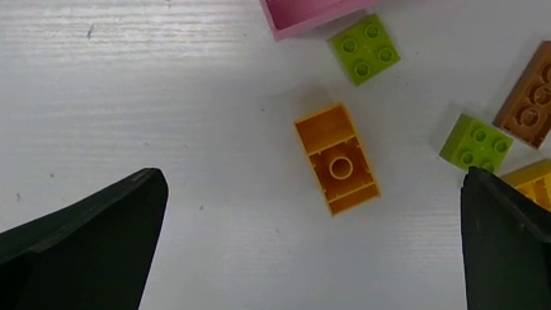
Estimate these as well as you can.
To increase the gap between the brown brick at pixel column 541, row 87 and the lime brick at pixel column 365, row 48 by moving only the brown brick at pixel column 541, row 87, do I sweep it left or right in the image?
right

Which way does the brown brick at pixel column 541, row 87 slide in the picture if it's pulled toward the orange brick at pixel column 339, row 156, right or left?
left

